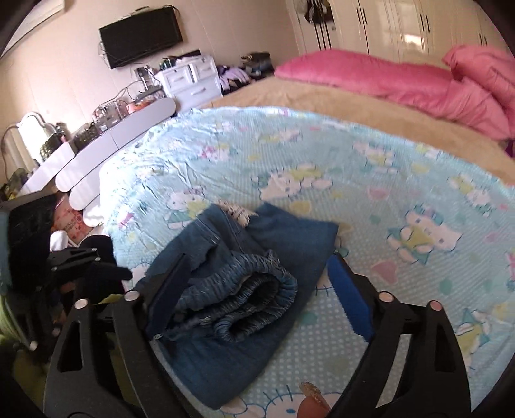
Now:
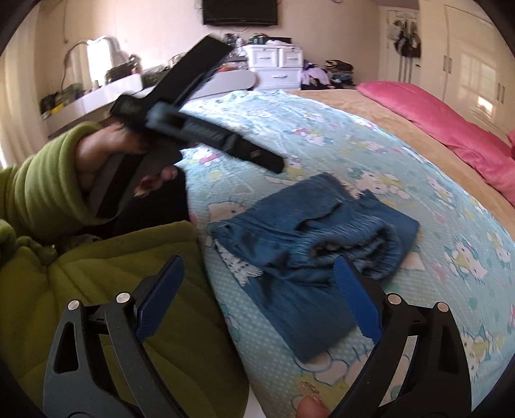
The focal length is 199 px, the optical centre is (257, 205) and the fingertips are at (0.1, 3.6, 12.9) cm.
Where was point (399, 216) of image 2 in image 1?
[305, 225]
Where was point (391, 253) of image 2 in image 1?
[286, 285]
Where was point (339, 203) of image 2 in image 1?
[213, 246]
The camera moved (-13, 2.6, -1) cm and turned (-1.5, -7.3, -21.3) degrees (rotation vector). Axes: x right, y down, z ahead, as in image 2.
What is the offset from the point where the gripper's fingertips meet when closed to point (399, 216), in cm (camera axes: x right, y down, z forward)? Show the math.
In image 1: (305, 225)
Lens distortion: too large to triangulate
Estimated depth ≈ 22.8 cm
Right of the camera ≈ 20.1 cm
Down from the camera ≈ 1.5 cm
Offset = (right, down, depth) − fingertips = (20.1, 1.5, 22.8) − (0.1, 3.6, 12.9) = (20.0, -2.1, 9.9) cm
Between the fingers? no
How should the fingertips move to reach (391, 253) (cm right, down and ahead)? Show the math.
In image 1: (286, 285)
Lens distortion: too large to triangulate
Estimated depth ≈ 18.6 cm
Right of the camera ≈ 15.5 cm
Down from the camera ≈ 5.5 cm
Offset = (right, down, depth) − fingertips = (15.5, 5.5, 18.6) − (0.1, 3.6, 12.9) = (15.4, 1.9, 5.7) cm
Between the fingers? no
